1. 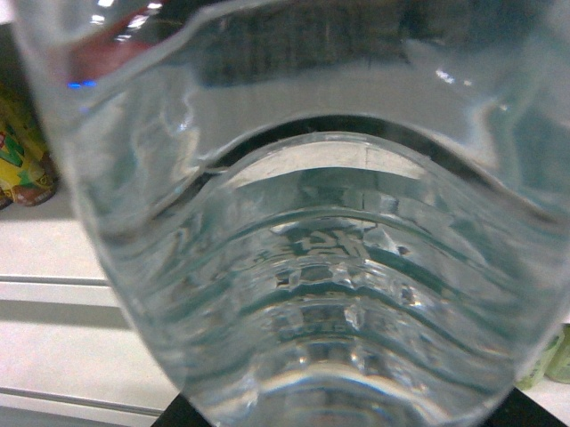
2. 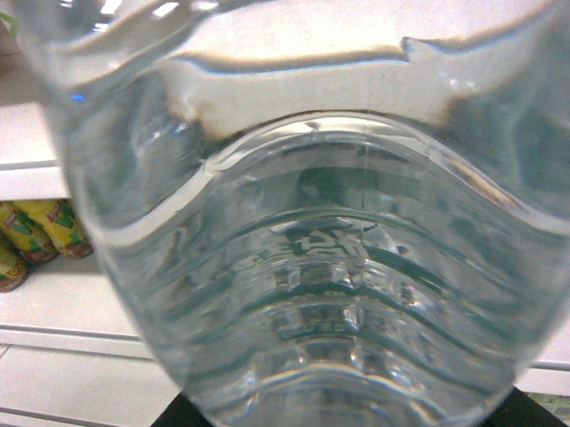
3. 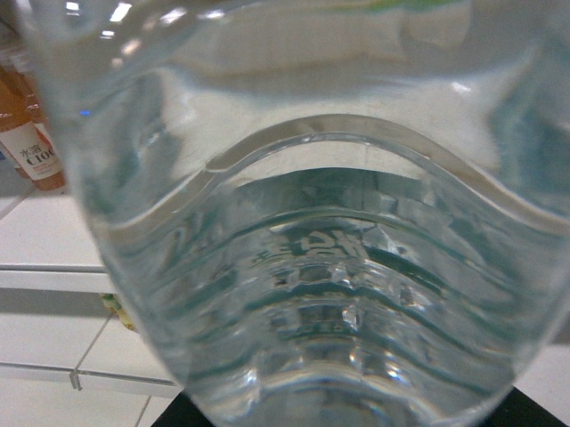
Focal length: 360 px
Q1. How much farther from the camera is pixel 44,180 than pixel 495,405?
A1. 19.1 inches more distance.

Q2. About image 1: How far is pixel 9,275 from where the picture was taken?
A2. That's 17.7 inches.

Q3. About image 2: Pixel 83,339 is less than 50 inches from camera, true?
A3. yes

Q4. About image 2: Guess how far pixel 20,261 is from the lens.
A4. 24.8 inches, roughly.

